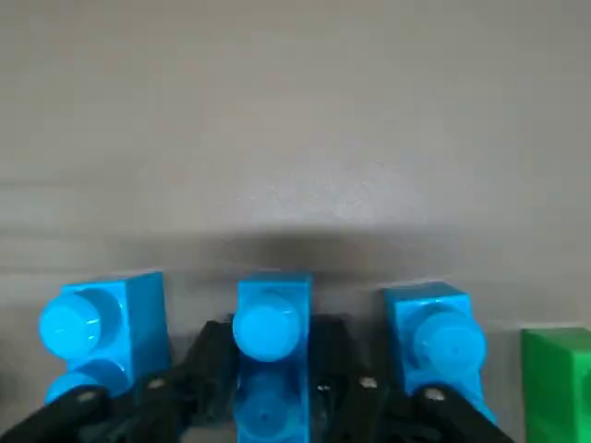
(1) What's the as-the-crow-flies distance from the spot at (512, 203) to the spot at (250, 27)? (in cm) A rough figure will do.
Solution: 17 centimeters
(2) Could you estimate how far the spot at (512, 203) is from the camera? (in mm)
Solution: 183 millimeters
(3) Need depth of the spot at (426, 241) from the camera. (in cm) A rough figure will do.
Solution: 19 centimeters
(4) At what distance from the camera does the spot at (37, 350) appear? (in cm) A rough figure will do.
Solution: 20 centimeters
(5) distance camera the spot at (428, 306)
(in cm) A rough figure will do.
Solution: 15 centimeters
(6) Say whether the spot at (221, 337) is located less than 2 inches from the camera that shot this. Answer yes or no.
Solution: no
